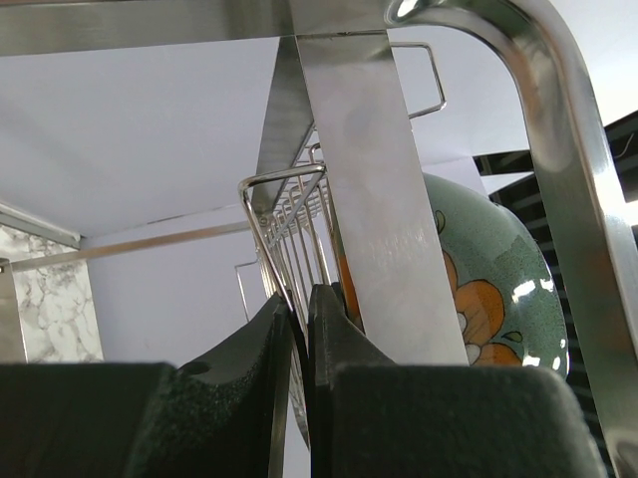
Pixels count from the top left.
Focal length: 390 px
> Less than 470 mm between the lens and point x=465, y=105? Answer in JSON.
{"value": false}
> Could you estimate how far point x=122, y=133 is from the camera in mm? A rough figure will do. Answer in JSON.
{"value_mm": 499}
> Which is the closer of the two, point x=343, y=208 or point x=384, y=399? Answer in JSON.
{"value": "point x=384, y=399"}
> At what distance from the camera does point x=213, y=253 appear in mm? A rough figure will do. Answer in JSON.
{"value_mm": 887}
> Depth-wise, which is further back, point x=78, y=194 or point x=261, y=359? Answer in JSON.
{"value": "point x=78, y=194"}
